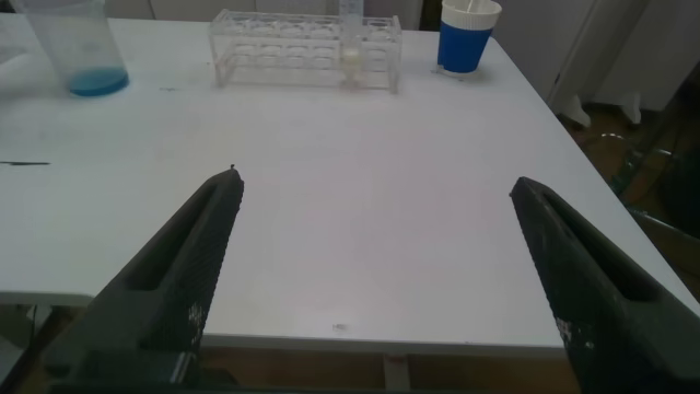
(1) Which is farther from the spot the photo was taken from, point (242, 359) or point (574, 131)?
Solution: point (574, 131)
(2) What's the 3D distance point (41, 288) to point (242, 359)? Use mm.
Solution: 153 millimetres
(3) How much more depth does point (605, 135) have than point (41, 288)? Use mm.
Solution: 1345 millimetres
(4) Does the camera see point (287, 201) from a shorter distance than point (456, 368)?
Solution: no
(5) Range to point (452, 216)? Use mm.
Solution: 314 millimetres
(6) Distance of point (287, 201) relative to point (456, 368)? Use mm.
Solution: 189 millimetres
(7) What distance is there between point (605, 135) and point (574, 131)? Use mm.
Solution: 121 millimetres
